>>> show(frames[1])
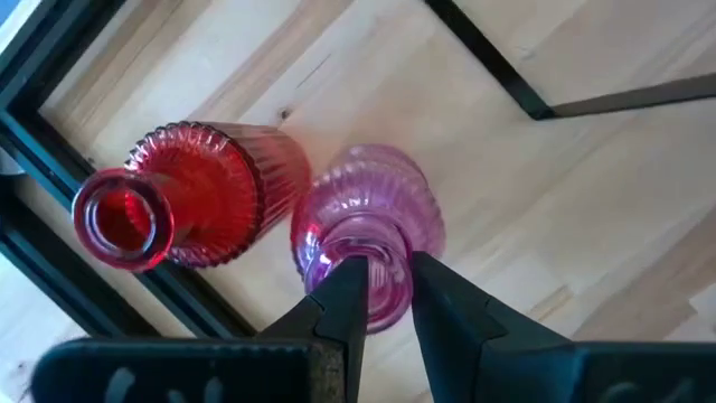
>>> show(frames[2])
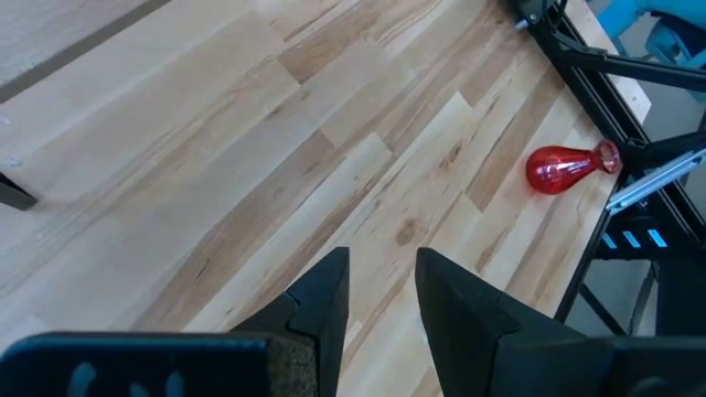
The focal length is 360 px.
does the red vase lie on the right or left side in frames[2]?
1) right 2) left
1
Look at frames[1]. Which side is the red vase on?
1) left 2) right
1
